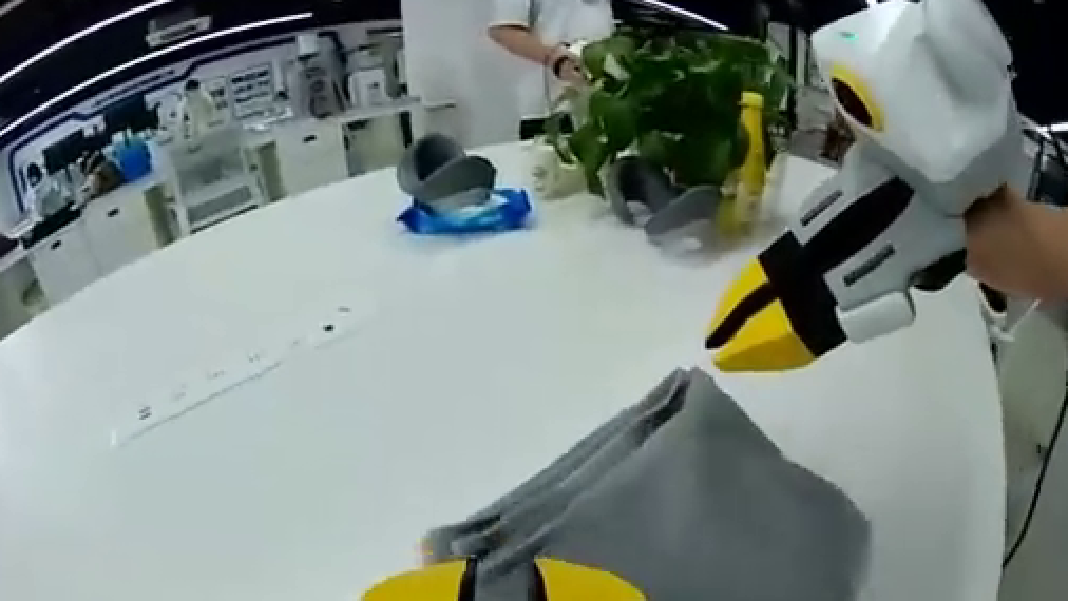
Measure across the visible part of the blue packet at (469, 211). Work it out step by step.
True span ≈ 18.0 cm
Edges: (397, 217), (530, 207)
Span in pixels = √((530 - 397)² + (217 - 207)²) = 133 px
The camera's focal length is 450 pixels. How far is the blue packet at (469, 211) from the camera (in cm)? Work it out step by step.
Distance from the camera = focal length · true span / span in pixels = 450 · 18.0 / 133 = 60.9 cm
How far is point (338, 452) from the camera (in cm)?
27.4
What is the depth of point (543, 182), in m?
0.673
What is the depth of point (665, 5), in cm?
408.9
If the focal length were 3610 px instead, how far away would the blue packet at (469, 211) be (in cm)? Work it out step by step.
Distance from the camera = focal length · true span / span in pixels = 3610 · 18.0 / 133 = 488.6 cm
